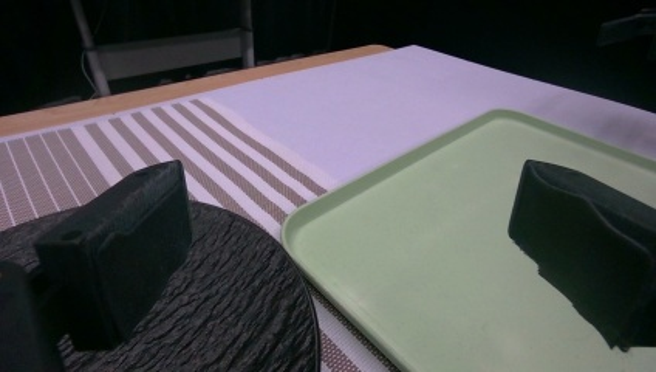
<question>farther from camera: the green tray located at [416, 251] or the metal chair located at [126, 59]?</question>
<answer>the metal chair</answer>
